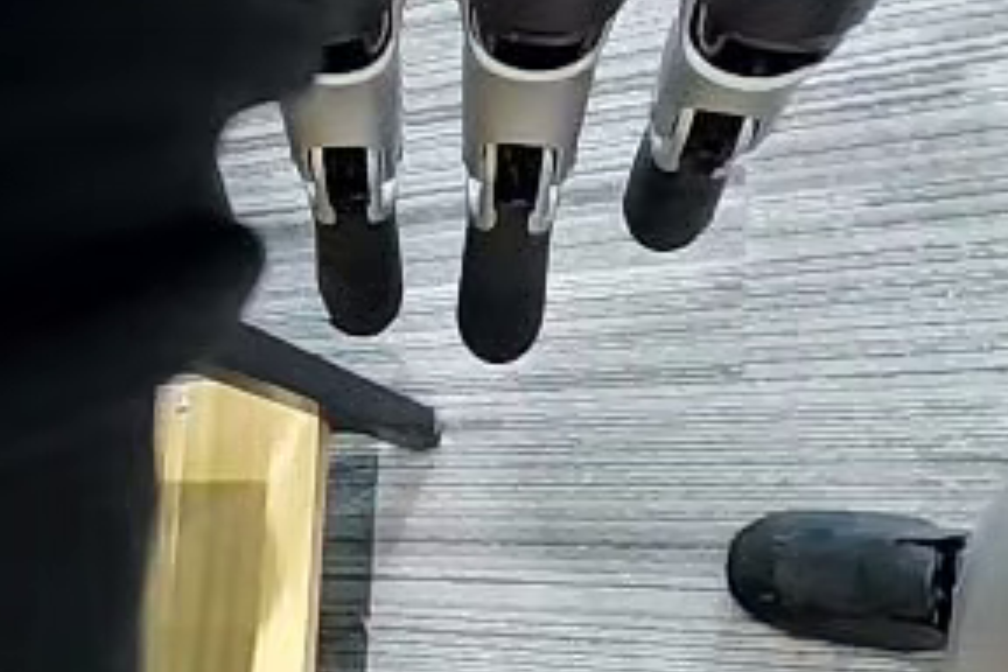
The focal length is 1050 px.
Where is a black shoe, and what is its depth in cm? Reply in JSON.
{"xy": [862, 582], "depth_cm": 49.7}
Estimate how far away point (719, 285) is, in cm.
57.6
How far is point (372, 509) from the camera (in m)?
0.644
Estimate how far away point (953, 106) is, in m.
0.543
